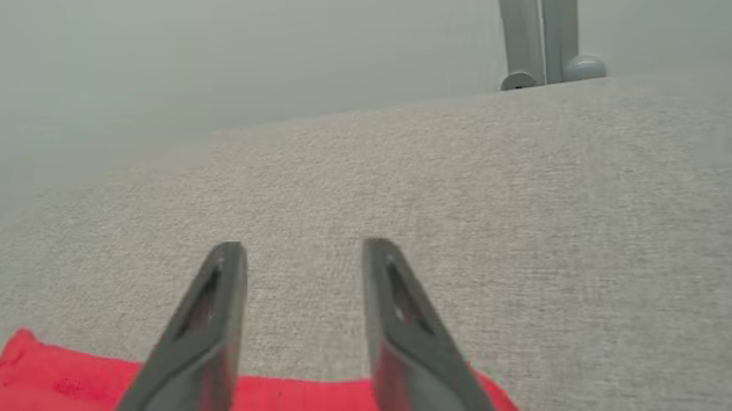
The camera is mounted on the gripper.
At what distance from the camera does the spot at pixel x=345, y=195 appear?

Roughly 31.4 cm from the viewpoint.

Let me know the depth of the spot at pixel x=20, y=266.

It's about 34.4 cm away.

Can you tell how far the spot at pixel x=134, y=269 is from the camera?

I'd say 30.5 cm.

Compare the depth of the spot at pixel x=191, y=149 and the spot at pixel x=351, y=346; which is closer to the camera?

Looks like the spot at pixel x=351, y=346.

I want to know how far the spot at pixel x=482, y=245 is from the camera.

About 25.4 cm from the camera.

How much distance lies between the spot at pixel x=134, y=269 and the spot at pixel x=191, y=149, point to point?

Roughly 14.7 cm in a straight line.

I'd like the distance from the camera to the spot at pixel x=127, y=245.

Maybe 32.7 cm.

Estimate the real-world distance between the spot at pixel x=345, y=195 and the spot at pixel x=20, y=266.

Approximately 21.9 cm.

